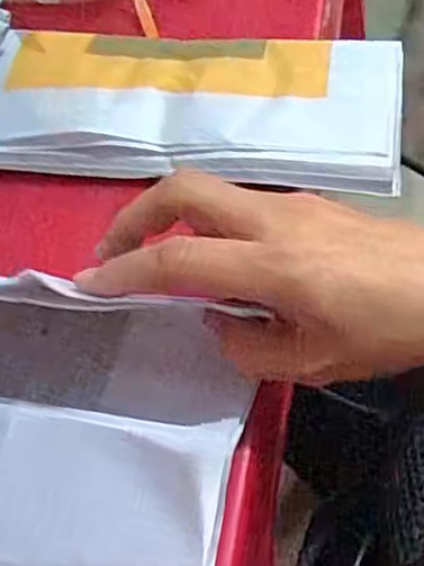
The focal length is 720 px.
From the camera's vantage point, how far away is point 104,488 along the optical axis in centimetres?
29.0

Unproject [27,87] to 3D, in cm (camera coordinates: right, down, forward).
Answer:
(-10.6, -11.3, 41.6)

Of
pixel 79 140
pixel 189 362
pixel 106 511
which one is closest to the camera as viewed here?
pixel 106 511

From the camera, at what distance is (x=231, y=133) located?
0.368 metres

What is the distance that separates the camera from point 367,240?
10.61 inches

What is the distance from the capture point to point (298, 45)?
1.284 feet

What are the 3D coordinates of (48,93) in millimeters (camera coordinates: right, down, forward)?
(-89, -104, 397)

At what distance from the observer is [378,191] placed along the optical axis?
358 millimetres

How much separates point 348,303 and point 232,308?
0.042 metres

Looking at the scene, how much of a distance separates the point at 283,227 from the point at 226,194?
2.7 centimetres

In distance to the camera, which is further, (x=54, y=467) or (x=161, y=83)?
(x=161, y=83)

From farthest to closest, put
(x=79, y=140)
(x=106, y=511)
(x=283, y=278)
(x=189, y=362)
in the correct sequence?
(x=79, y=140), (x=189, y=362), (x=106, y=511), (x=283, y=278)

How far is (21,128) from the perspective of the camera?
38.9 cm

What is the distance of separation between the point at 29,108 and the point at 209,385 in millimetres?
184

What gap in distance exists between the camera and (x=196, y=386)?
1.066 feet

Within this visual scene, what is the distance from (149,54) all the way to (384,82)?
0.449 feet

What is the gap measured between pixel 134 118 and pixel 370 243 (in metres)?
0.165

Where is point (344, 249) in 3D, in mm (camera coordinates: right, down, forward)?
(49, -13, 262)

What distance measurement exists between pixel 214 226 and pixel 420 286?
0.081 meters

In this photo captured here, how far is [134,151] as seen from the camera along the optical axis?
1.245ft

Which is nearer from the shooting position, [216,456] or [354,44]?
[216,456]

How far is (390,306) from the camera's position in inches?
10.48

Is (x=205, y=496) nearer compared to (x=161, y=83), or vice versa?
(x=205, y=496)
